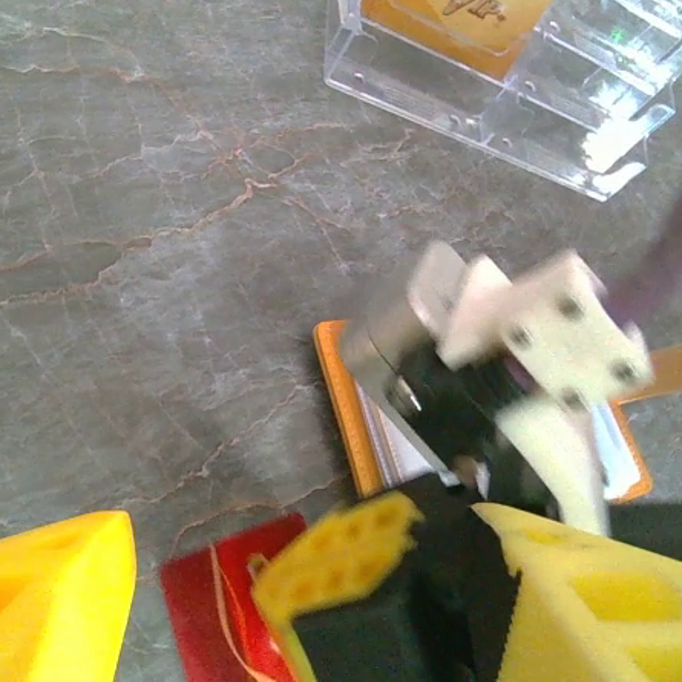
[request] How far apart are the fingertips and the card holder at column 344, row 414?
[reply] Around 133 millimetres to the card holder at column 344, row 414.
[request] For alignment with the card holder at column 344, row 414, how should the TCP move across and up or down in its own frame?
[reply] It's 18 millimetres right and 59 millimetres down in the gripper's frame.
